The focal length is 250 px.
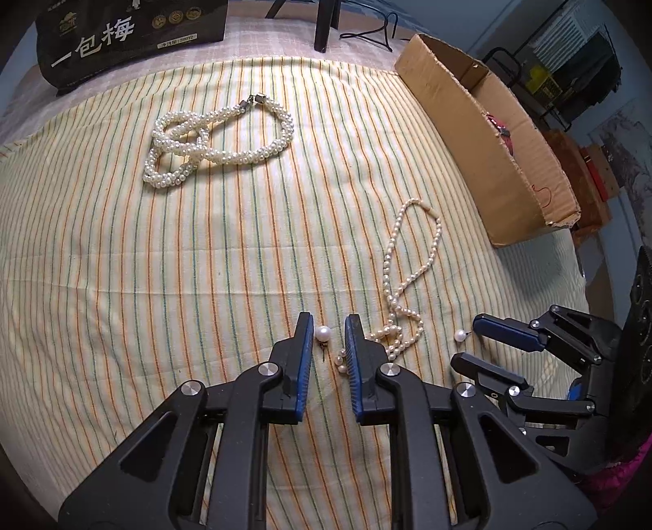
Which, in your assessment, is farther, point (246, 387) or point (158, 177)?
point (158, 177)

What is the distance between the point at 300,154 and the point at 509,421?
179mm

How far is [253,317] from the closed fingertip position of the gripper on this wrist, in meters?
0.038

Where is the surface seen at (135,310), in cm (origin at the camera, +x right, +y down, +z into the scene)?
(-10.3, 2.9, 10.5)

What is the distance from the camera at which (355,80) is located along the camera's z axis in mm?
208

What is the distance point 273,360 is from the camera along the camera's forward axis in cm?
8.5

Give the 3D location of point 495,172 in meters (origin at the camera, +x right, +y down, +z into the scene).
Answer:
(0.141, -0.071, 0.167)

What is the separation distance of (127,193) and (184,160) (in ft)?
0.145

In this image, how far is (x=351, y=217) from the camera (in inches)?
6.19

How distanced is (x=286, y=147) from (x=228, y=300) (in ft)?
0.353

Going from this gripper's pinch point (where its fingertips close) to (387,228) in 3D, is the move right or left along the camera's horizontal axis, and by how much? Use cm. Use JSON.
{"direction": "right", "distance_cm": 4.1}

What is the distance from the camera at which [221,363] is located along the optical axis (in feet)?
0.368

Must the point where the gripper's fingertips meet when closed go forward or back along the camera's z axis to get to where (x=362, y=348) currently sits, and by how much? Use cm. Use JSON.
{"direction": "back", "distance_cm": 4.0}

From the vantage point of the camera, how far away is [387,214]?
6.57 inches

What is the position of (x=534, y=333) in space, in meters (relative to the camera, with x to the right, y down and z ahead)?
(0.141, 0.052, 0.122)

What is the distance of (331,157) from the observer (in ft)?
0.551

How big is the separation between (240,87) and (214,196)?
0.109 metres

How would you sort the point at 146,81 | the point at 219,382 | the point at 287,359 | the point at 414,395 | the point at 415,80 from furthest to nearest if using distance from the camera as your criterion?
the point at 415,80 > the point at 146,81 > the point at 219,382 > the point at 287,359 > the point at 414,395

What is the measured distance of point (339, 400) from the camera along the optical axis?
12.3cm

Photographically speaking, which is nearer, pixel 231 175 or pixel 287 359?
pixel 287 359

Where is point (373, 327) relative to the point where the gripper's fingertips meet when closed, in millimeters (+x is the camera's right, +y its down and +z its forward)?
(27, 6, 10)

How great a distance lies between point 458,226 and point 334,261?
0.114 metres

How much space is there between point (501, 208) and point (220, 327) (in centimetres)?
22.4

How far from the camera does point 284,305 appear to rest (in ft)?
0.427

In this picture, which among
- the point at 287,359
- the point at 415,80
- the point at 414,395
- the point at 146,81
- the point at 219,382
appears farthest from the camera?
the point at 415,80

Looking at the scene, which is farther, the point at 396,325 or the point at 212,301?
the point at 396,325

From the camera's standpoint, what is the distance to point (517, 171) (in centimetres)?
14.4
